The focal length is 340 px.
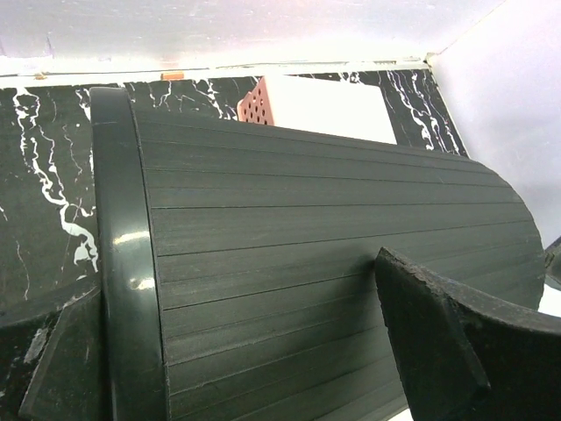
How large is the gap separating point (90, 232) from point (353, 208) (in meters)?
0.310

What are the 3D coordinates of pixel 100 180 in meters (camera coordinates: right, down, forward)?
(-0.052, -0.010, 0.101)

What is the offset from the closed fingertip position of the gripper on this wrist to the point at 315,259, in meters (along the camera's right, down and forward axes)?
(0.018, -0.001, -0.016)

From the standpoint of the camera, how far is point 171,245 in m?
0.110

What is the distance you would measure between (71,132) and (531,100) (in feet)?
2.488

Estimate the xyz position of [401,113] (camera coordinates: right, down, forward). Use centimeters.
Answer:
(24.1, -18.7, 64.4)

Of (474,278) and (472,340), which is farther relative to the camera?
(474,278)

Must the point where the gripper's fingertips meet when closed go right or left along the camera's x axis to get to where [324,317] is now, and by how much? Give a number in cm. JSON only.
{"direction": "right", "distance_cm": 2.1}

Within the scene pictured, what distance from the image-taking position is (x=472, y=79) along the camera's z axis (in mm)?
708

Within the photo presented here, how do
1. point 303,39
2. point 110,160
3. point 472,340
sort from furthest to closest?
1. point 303,39
2. point 110,160
3. point 472,340

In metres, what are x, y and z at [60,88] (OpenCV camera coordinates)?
(-0.246, -0.144, 0.392)

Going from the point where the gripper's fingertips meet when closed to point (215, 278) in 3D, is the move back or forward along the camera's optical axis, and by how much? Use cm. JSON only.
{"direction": "back", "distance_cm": 3.8}

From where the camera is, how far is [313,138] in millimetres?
171

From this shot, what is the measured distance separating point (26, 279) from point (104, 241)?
12.06 inches

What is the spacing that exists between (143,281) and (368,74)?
25.40 inches

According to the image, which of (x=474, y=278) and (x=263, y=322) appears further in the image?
(x=474, y=278)

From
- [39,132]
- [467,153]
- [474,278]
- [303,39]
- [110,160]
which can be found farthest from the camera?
[467,153]

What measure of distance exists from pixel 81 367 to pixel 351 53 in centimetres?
66.1

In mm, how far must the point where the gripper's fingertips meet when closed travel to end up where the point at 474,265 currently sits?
125

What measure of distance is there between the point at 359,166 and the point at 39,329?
151 mm

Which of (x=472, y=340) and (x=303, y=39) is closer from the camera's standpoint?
(x=472, y=340)

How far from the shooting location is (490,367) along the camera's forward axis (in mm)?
69

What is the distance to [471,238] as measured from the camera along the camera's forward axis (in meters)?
0.202

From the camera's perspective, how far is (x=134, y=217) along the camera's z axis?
100 millimetres

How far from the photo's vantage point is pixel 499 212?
233 mm

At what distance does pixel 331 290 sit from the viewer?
134mm

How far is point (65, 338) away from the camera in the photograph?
78 mm
